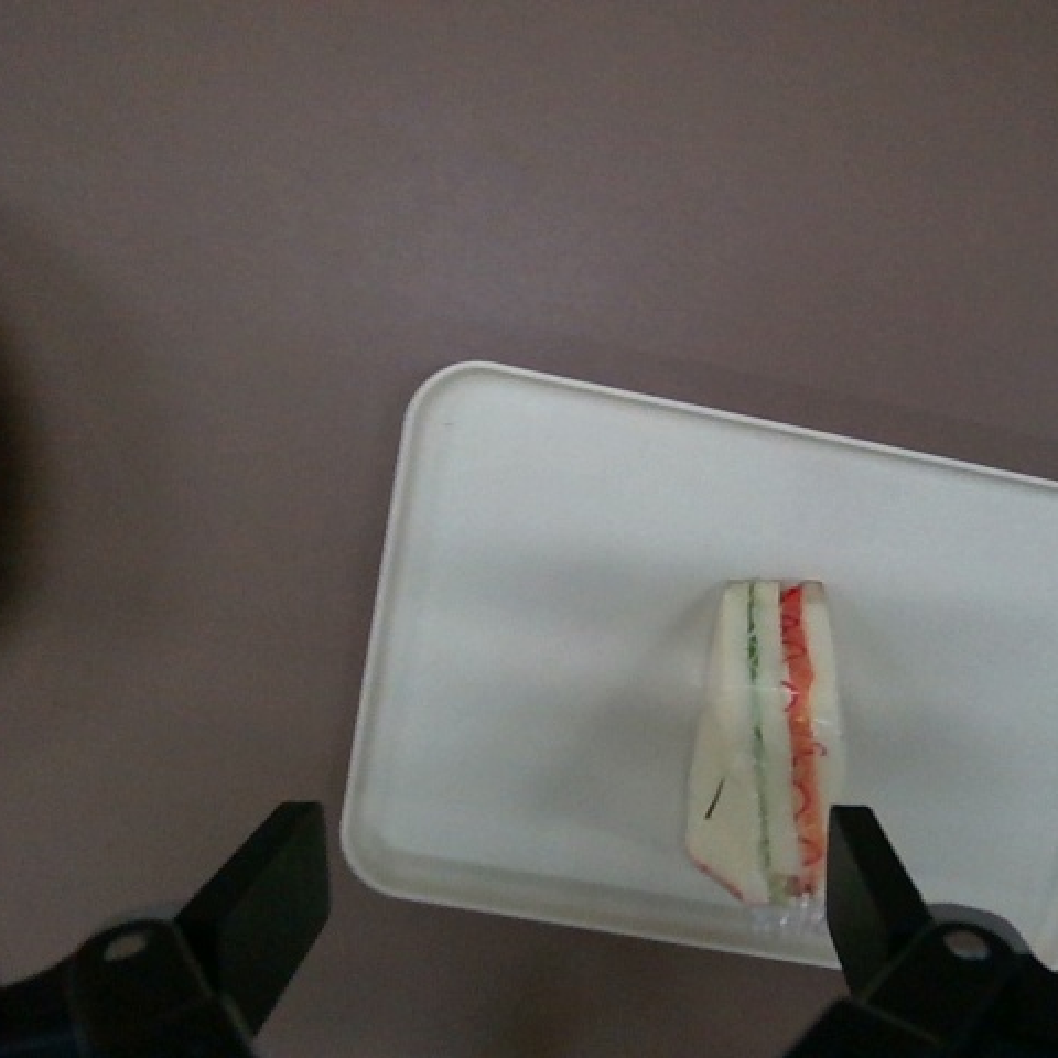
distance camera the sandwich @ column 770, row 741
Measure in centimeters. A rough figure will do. 36 centimeters
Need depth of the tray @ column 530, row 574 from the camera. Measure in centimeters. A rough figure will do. 41 centimeters
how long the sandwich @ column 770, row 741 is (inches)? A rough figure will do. 6 inches
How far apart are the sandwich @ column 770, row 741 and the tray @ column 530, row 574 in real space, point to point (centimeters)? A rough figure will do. 14 centimeters
